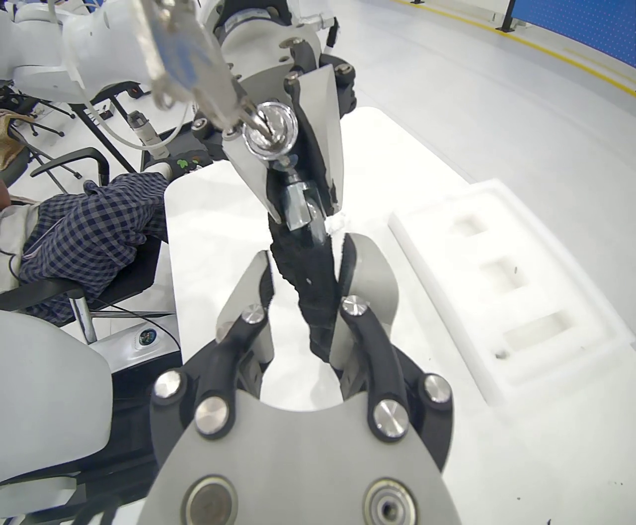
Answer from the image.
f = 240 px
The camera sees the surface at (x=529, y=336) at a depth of 28 cm.
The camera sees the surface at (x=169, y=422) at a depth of 6 cm.
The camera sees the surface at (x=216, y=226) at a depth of 49 cm.
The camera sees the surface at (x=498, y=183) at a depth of 39 cm.
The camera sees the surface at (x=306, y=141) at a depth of 9 cm.
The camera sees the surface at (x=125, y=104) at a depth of 247 cm.
